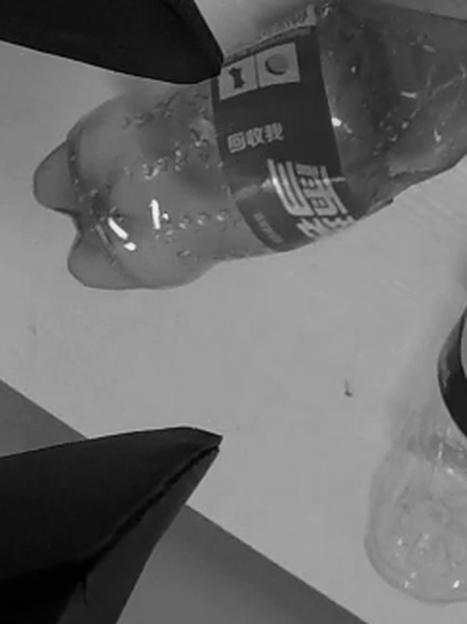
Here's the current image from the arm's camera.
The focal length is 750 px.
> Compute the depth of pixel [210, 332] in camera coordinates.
around 33.6 centimeters
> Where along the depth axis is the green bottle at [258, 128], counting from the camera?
around 18.9 centimeters
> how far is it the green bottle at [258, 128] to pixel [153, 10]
around 7.8 centimeters
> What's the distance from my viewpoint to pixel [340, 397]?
around 32.6 centimeters
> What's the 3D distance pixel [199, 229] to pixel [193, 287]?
around 10.9 centimeters
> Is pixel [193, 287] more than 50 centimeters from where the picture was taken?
no
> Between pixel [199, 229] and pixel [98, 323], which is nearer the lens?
pixel [199, 229]
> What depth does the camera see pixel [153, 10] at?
around 11.4 centimeters
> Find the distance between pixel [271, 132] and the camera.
around 18.8 centimeters
